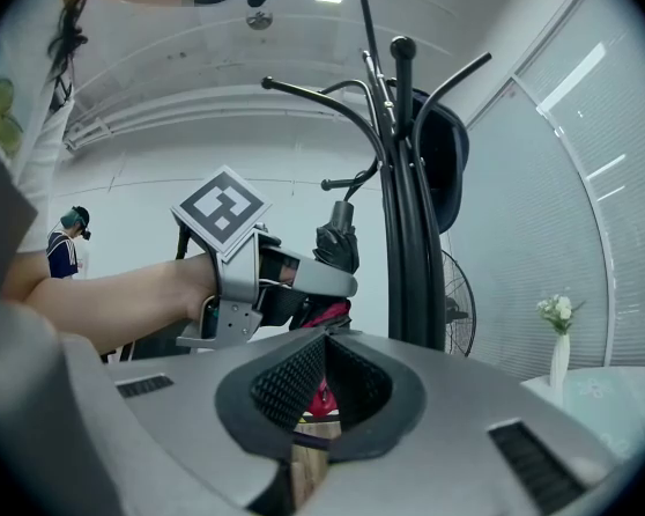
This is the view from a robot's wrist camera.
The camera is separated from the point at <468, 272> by 46 inches.
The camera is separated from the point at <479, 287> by 42 inches.
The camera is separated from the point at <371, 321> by 57 inches.
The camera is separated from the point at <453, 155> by 7 inches.
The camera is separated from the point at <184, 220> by 4 inches.
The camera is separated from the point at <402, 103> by 5 inches.
